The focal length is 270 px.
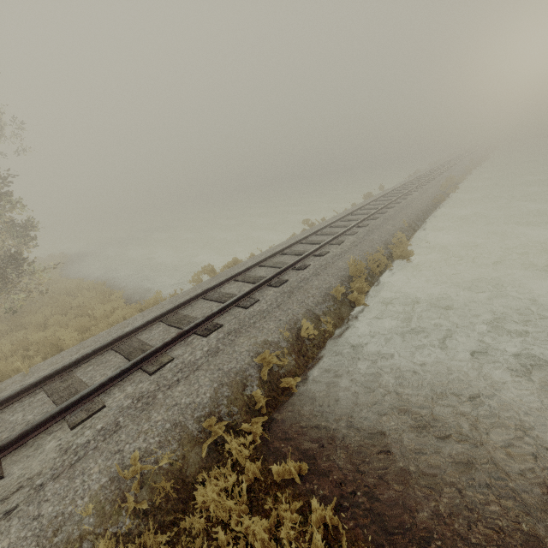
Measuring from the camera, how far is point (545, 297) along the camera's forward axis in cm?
714

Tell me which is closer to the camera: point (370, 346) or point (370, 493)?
point (370, 493)

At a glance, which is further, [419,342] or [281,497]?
[419,342]

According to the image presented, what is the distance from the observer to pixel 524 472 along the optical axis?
3475mm

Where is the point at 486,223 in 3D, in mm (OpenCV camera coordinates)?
(11224, -2642, 14453)

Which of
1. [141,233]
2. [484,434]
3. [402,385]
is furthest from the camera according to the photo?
[141,233]

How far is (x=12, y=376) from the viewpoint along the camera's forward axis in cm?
696

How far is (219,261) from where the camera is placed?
52.0ft

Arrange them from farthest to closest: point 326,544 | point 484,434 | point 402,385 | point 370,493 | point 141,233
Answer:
1. point 141,233
2. point 402,385
3. point 484,434
4. point 370,493
5. point 326,544

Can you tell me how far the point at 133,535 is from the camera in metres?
3.38

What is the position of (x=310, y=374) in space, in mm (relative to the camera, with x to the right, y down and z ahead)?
(765, 2114, 5758)

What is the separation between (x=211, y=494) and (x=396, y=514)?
2235 millimetres

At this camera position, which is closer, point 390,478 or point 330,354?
point 390,478

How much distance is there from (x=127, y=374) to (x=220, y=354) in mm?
1860

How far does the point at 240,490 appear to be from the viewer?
354cm

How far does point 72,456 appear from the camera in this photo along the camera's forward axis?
4113 millimetres

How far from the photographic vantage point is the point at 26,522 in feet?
11.1

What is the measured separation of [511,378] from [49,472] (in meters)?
7.58

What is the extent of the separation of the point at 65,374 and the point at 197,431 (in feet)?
12.0

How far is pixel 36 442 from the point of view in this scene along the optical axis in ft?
14.4

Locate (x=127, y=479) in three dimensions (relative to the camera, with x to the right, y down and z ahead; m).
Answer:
(-2.00, 2.80, 3.73)
